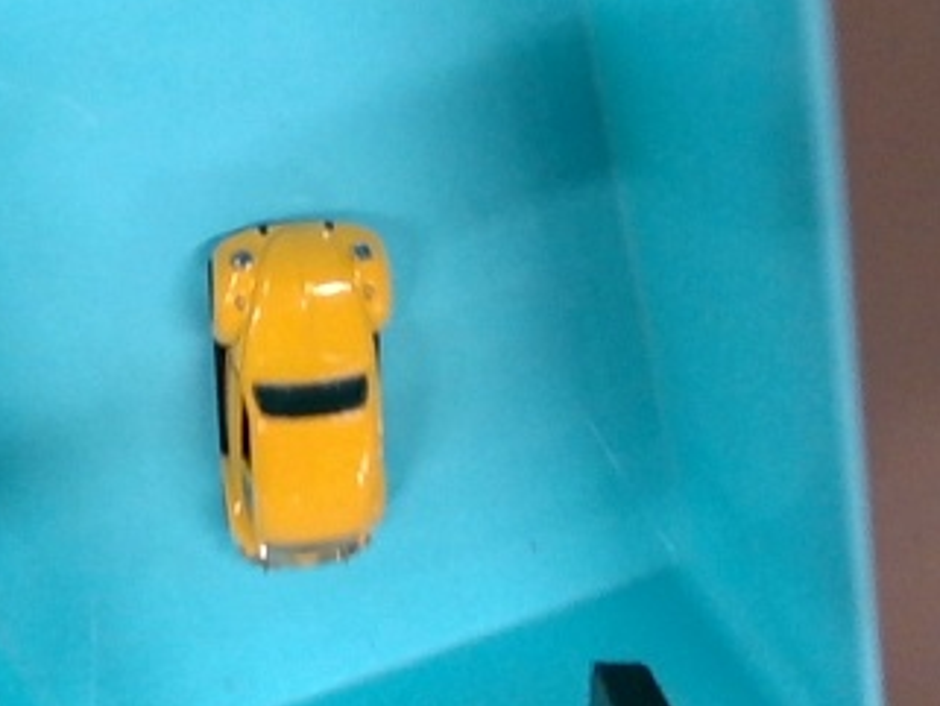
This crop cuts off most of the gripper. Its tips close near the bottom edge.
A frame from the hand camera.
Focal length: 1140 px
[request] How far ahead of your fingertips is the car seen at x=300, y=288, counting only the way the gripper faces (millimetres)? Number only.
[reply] 140
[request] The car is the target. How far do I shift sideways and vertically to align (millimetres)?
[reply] 1 to the right, 41 up
